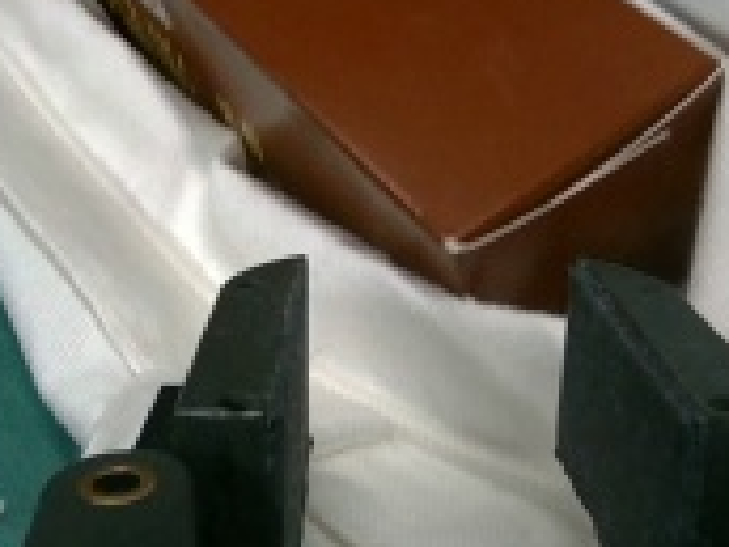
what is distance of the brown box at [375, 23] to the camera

Approximately 6.0 inches.

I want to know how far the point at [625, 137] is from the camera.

5.3 inches.

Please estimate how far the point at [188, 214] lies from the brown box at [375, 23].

The distance is about 2.0 inches.

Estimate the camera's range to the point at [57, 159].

Maybe 7.2 inches.

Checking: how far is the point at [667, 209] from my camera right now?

It's roughly 5.8 inches from the lens.

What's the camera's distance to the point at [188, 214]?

Its depth is about 6.8 inches.

